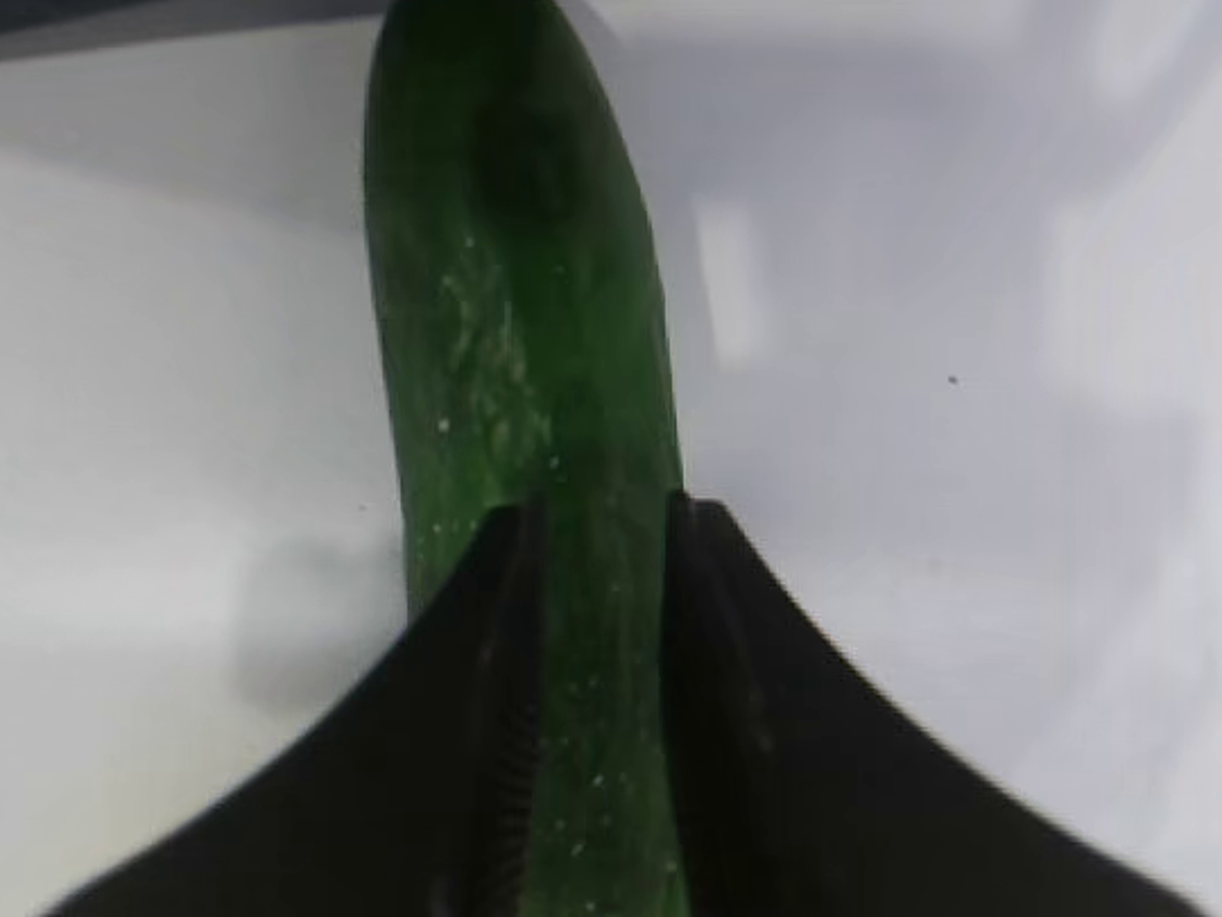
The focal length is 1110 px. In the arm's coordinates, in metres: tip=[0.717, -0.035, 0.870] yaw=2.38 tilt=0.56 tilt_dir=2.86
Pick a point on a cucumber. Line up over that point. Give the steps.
Cucumber: pixel (526, 420)
Spot straight below the gripper: (598, 565)
Error right in the image ≈ -0.007 m
Error up in the image ≈ 0.017 m
Image right, in the arm's axes = (cos(yaw), sin(yaw)) = (cos(2.38), sin(2.38)) = (-0.724, 0.690)
Image up, in the arm's axes = (-sin(yaw), cos(yaw)) = (-0.690, -0.724)
Move = error right · image right + error up · image up = -0.007 · (-0.724, 0.690) + 0.017 · (-0.690, -0.724) = (-0.007, -0.017) m
Target = tip + move = (0.717, -0.035) + (-0.007, -0.017) = (0.710, -0.052) m
Distance to move = √((-0.007)² + (-0.017)²) = 0.018 m
Lined up before moving (within 0.02 m)? 0.018 < 0.02, so yes
